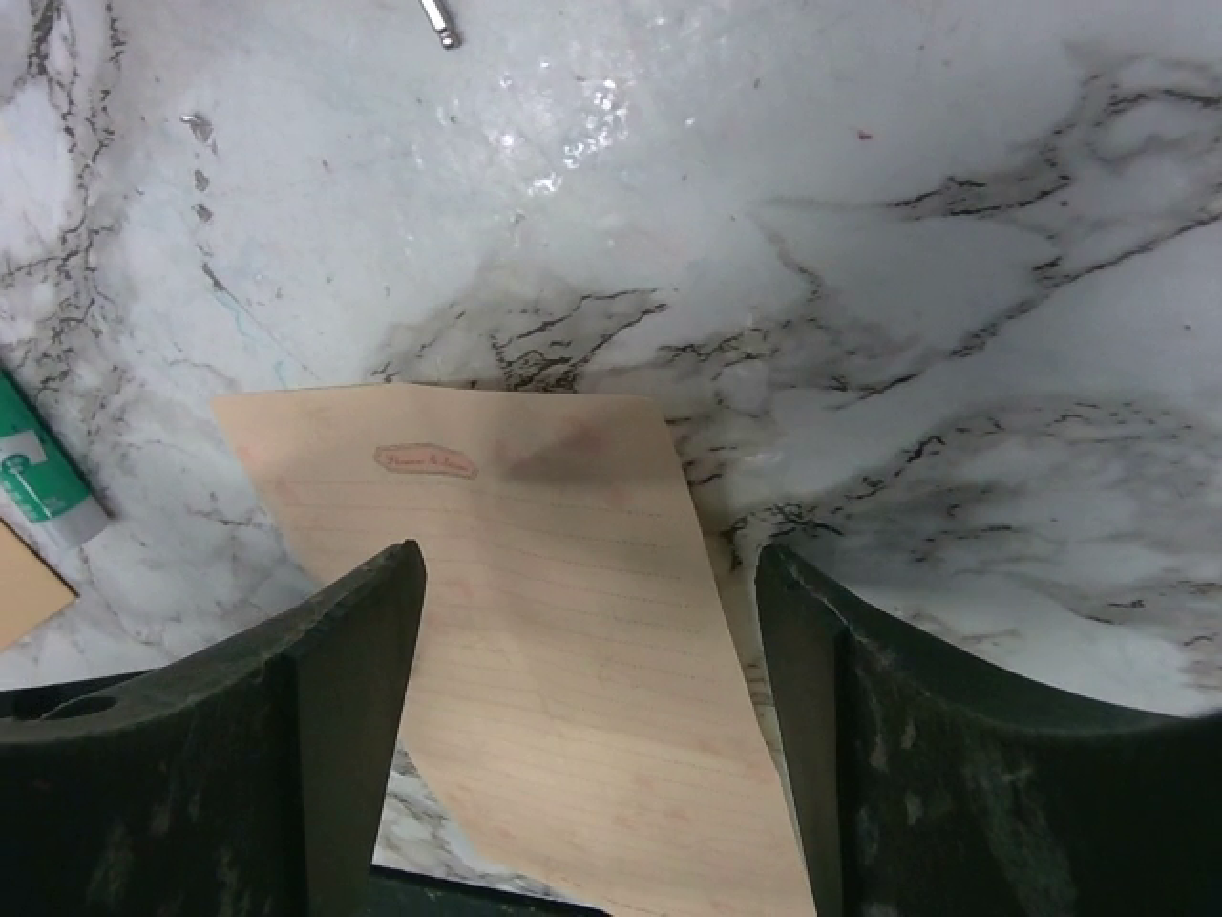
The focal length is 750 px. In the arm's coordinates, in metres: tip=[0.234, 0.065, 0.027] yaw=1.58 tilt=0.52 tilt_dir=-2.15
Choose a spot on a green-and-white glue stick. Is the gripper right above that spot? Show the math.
Green-and-white glue stick: pixel (41, 478)
Going straight down, the gripper lands at: (623, 514)
Gap right in the image: about -0.203 m
Gap up in the image: about -0.036 m (as if seen from straight overhead; perspective puts the point's pixel above the landing spot)
Image right, in the arm's axes = (cos(yaw), sin(yaw)) = (cos(1.58), sin(1.58)) = (-0.009, 1.000)
Image up, in the arm's axes = (-sin(yaw), cos(yaw)) = (-1.000, -0.009)
Move = gap right * image right + gap up * image up = -0.203 * (-0.009, 1.000) + (-0.036) * (-1.000, -0.009) = (0.038, -0.203) m
Goal = tip + move = (0.234, 0.065) + (0.038, -0.203) = (0.272, -0.138) m
Distance to move = sqrt(0.038^2 + (-0.203)^2) = 0.207 m
Lined up (within 0.02 m)? 0.207 >= 0.02, so no
